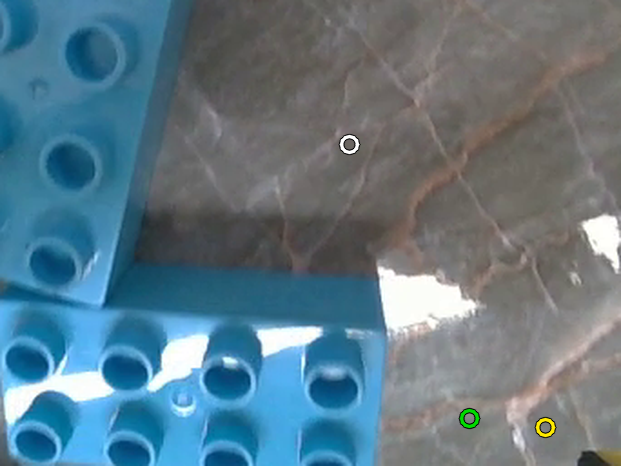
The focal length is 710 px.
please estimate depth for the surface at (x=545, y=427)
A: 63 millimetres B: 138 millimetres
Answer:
B
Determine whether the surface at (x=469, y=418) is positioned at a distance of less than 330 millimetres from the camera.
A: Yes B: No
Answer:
A
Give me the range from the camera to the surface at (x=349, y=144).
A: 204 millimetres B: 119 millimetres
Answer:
B
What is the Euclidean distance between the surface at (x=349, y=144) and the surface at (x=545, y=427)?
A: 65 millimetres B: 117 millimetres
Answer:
A
